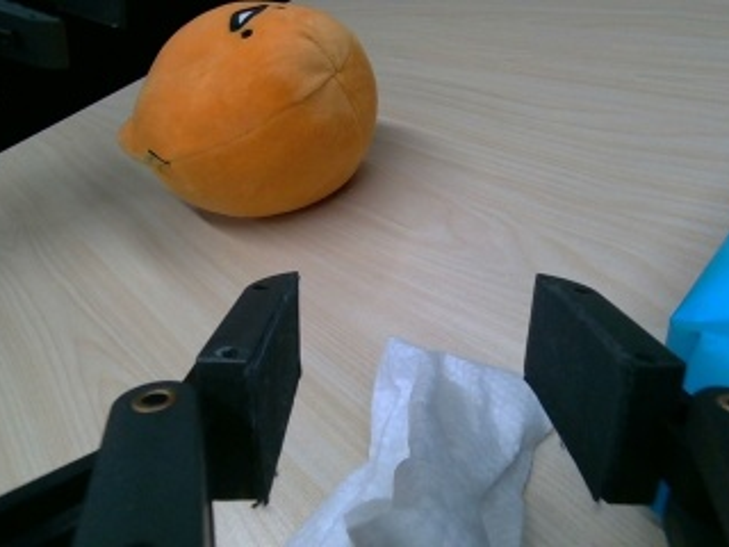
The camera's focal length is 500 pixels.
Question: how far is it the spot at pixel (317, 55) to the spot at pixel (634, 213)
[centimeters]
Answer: Straight line: 16.7 cm.

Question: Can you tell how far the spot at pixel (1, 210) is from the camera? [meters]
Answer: About 0.403 m from the camera.

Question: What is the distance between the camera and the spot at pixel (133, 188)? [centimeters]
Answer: 37.4 cm, roughly.

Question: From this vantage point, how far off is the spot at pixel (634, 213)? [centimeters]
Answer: I'd estimate 23.1 cm.

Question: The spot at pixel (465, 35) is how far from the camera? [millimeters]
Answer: 432 mm, roughly.

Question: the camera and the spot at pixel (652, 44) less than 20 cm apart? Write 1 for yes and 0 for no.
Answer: 0

